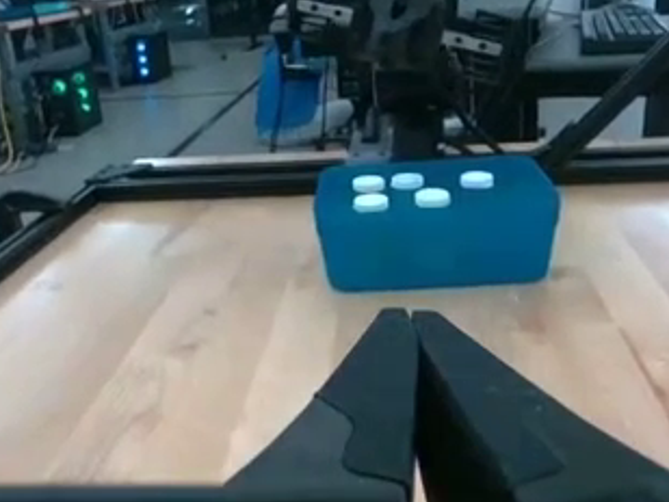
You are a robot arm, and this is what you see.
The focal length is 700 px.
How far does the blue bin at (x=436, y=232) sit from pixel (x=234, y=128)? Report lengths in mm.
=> The vector from pixel (x=234, y=128) to the blue bin at (x=436, y=232) has a length of 4092 mm.
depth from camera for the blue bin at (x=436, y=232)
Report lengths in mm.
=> The camera sees the blue bin at (x=436, y=232) at a depth of 511 mm.
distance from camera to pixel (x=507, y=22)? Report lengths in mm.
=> The distance between the lens and pixel (x=507, y=22) is 548 mm.
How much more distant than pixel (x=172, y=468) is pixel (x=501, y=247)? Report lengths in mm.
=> The depth gap between pixel (x=172, y=468) and the farther pixel (x=501, y=247) is 150 mm.
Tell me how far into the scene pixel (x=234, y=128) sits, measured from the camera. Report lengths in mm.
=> Pixel (x=234, y=128) appears at a camera distance of 4467 mm.
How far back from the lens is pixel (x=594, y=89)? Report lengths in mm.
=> Pixel (x=594, y=89) appears at a camera distance of 1056 mm.
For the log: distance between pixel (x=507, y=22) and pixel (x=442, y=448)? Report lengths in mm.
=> Measured in 3D, the distance from pixel (x=507, y=22) to pixel (x=442, y=448) is 523 mm.
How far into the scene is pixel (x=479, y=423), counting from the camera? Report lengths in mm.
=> Pixel (x=479, y=423) has a depth from the camera of 70 mm.
